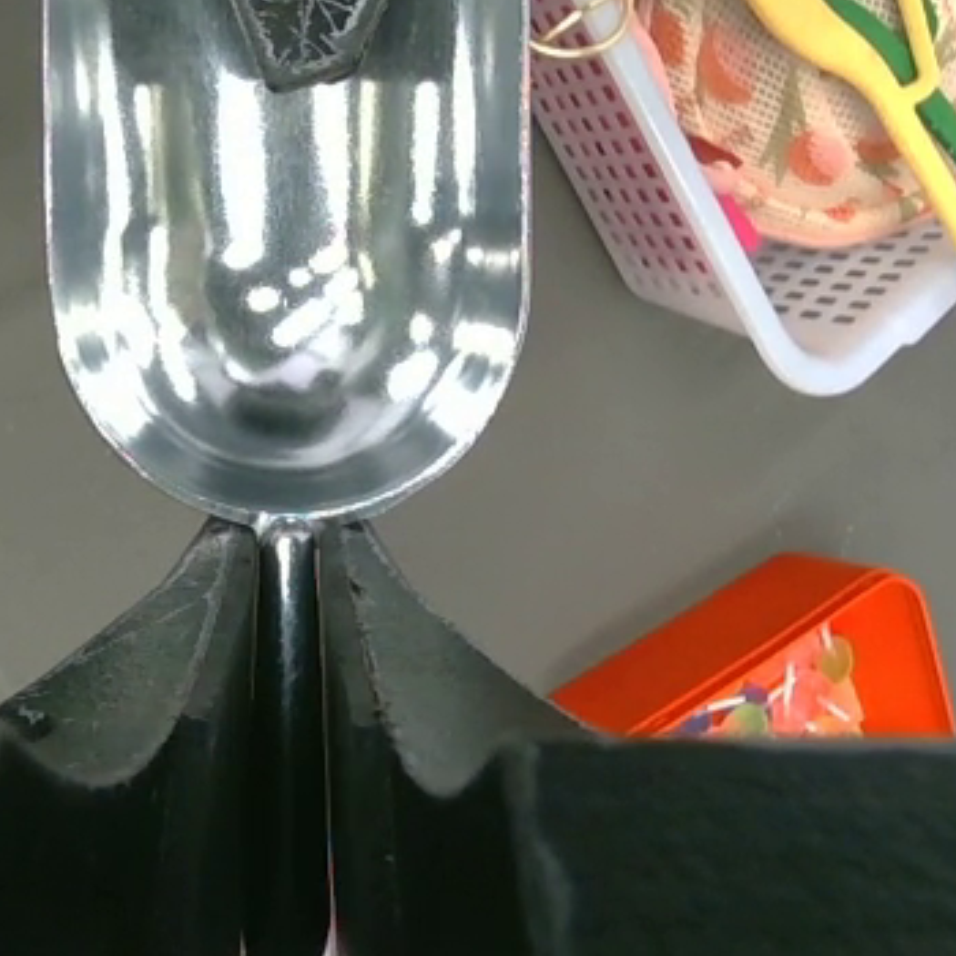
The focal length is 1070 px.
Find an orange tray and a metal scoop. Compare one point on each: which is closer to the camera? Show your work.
Orange tray: at (706, 656), depth ≈ 45.0 cm
Metal scoop: at (285, 269), depth ≈ 12.9 cm
Depths: 12.9 < 45.0
Closer: metal scoop
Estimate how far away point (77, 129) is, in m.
0.127
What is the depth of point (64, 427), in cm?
37.2
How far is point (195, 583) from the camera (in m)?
0.109
